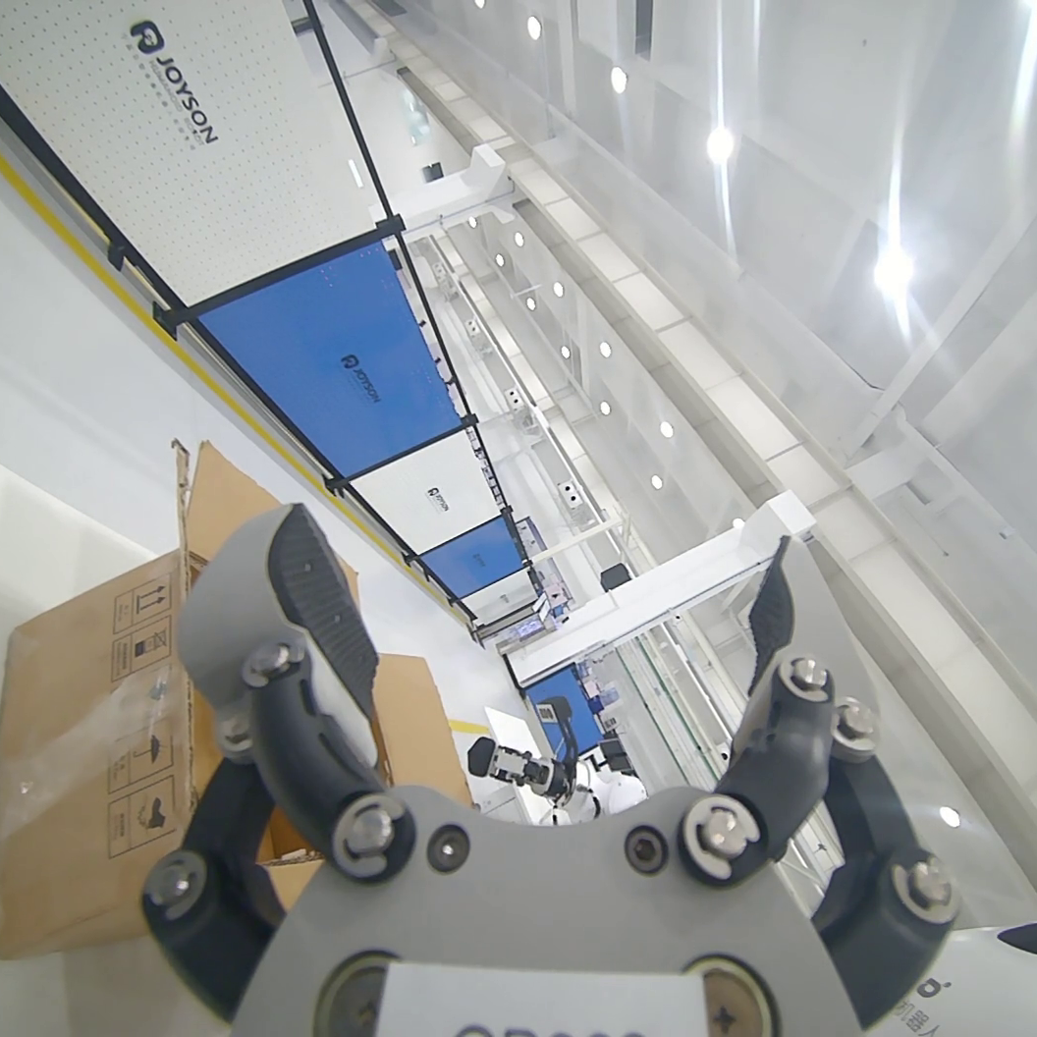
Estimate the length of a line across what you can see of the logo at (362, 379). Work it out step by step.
Actual size ≈ 36.4 cm
Opposite edges: (344, 354), (379, 402)
Size in the image = √((379 − 344)² + (402 − 354)²) = 59 px
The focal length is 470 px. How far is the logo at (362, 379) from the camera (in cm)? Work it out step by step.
Depth = focal length × actual size ÷ size in the image = 470 × 36.4 ÷ 59 = 290.0 cm
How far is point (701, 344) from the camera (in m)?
8.448
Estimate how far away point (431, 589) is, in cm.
513.1
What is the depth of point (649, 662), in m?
9.248
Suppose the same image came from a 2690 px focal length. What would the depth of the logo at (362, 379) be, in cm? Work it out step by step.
Depth = focal length × actual size ÷ size in the image = 2690 × 36.4 ÷ 59 = 1659.6 cm
